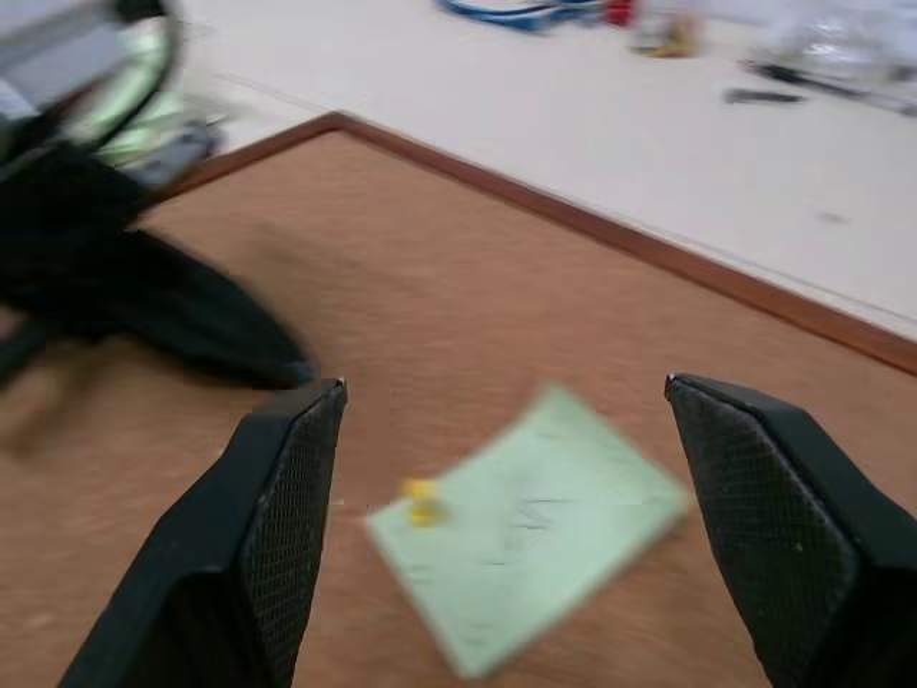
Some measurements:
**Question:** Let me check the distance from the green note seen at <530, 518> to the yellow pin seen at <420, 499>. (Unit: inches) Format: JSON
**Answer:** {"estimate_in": 1.2}

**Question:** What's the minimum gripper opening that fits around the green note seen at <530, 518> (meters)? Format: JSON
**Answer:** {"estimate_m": 0.051}

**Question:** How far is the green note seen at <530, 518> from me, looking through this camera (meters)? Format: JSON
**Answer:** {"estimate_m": 0.159}

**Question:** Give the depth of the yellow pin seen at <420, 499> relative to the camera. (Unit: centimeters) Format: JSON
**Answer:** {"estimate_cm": 16.1}

